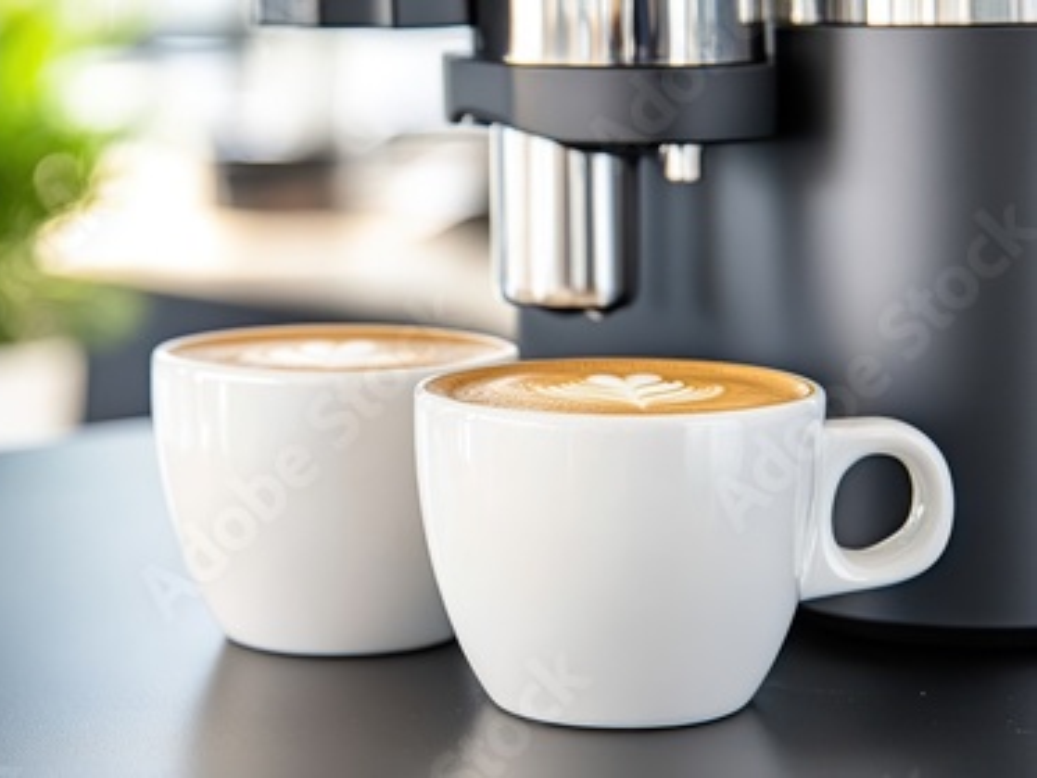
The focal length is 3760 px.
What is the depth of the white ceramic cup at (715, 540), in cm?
80.7
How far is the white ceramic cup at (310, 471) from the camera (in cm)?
87.0
